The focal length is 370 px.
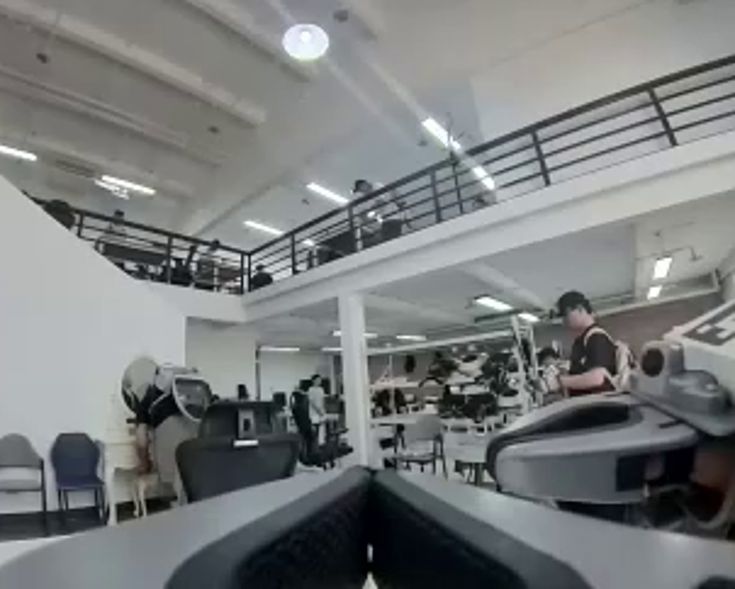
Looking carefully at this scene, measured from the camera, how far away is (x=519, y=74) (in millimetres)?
3935

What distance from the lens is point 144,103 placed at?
4.59 metres

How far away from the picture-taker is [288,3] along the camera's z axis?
369.0 cm

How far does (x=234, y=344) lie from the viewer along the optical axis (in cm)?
581.9

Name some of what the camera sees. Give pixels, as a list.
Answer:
- railed mezzanine [553, 164]

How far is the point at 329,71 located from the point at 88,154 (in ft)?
13.80

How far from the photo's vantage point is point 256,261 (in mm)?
6050

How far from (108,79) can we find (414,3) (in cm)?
428.0

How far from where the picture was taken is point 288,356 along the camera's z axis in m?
6.21

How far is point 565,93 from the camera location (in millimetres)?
3556

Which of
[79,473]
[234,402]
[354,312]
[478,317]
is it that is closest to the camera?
[234,402]

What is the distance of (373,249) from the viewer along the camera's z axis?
4175 mm

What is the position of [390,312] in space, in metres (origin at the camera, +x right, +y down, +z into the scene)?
(0.313, 0.247, 4.930)

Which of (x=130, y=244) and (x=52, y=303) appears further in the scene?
(x=130, y=244)

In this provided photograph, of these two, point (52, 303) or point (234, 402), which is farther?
point (52, 303)

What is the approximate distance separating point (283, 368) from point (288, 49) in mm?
4817

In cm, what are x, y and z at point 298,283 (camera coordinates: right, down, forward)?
(-93.2, -14.8, 487.2)

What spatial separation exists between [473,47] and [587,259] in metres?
2.96
